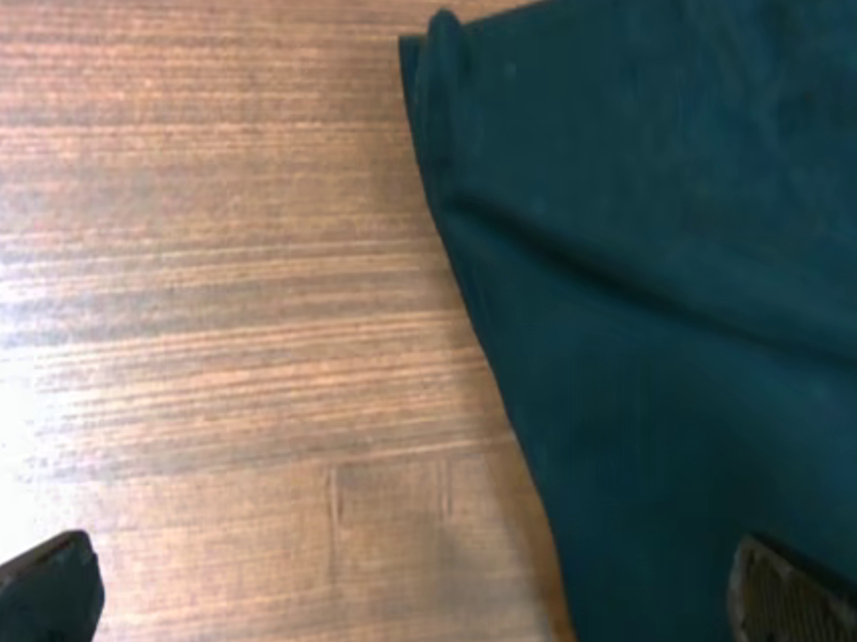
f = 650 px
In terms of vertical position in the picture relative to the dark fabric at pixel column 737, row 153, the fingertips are further down.
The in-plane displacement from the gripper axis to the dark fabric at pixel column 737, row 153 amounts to 5 in right and 1 in up.
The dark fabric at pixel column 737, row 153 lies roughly 9 in from the fingertips.
